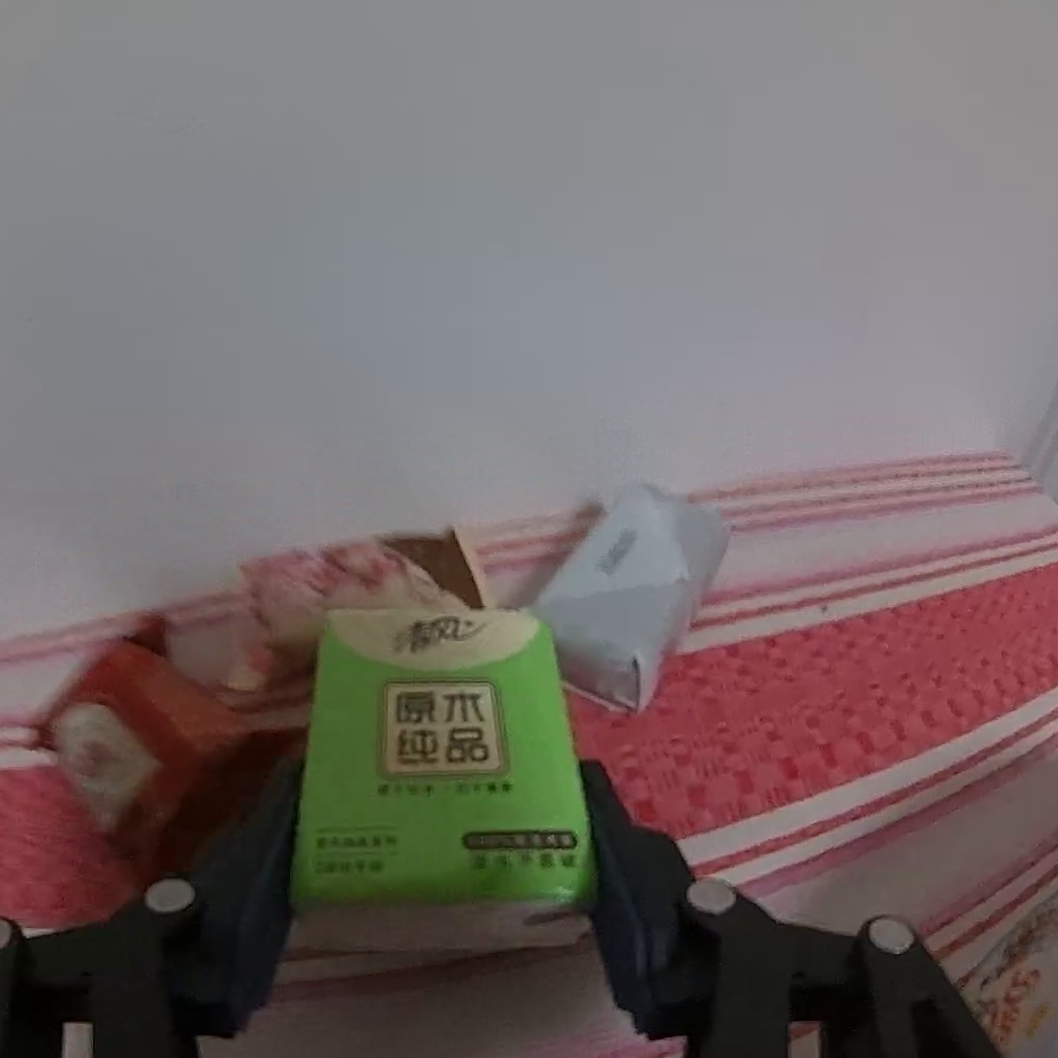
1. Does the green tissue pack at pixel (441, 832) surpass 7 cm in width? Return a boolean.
false
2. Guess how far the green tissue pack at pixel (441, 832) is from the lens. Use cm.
9.3 cm
